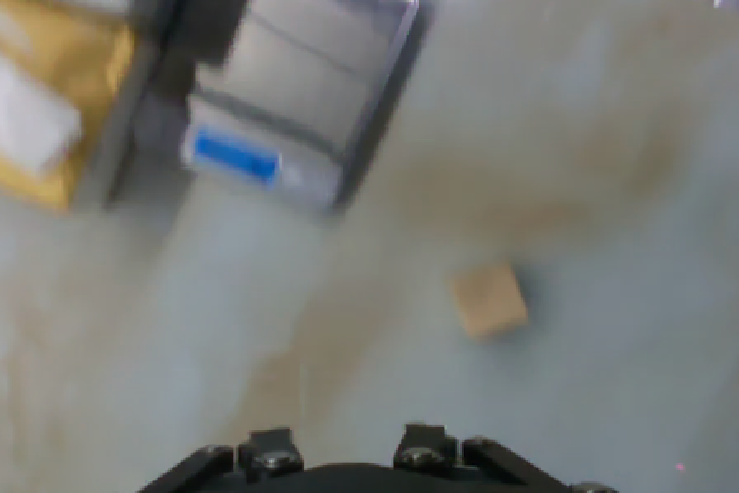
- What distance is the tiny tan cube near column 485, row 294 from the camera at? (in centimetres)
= 35.9
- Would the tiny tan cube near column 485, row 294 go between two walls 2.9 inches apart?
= yes
